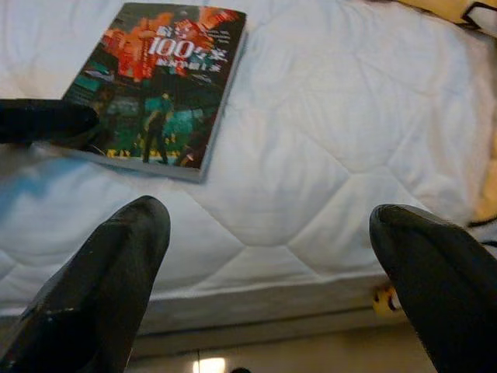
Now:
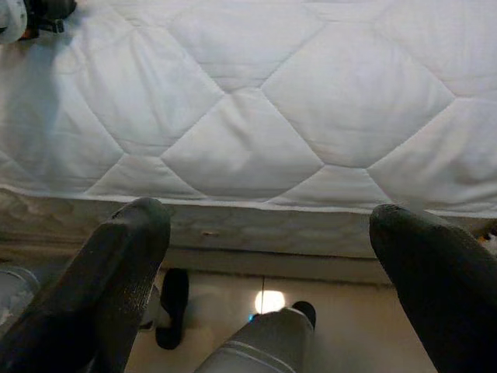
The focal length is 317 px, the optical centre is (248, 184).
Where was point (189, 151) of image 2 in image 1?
hidden
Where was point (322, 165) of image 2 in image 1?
[244, 247]
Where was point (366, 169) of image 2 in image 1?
[286, 246]
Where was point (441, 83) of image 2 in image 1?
[338, 163]
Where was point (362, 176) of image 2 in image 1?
[283, 253]
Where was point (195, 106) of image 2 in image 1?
[103, 202]
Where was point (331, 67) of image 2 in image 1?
[240, 153]
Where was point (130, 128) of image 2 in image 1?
[23, 233]
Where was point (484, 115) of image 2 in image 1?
[375, 188]
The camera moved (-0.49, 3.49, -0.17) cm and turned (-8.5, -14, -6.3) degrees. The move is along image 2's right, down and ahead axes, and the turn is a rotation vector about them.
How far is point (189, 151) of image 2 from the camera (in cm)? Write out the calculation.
Same point in image 1: hidden, so can't triangulate
Depth by eye ≈ 29.6 cm
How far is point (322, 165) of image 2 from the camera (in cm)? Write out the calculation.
Same point in image 1: (244, 247)
Lens distortion: small
With the camera's turn undone = (244, 247) rotated by (8.5, 14, 6.3) degrees = (318, 203)
Disparity in y = 203 − 165 = 38 px
Pixels from centre = 203 − 184 = 19 px
Depth = (focal length × move down − pixels from centre × move ahead) / disparity = (317 × 3.49 − 19 × (-0.17)) / 38 = (1106.33 − (-3.23)) / 38 = 1109.56 / 38 = 29.2 cm
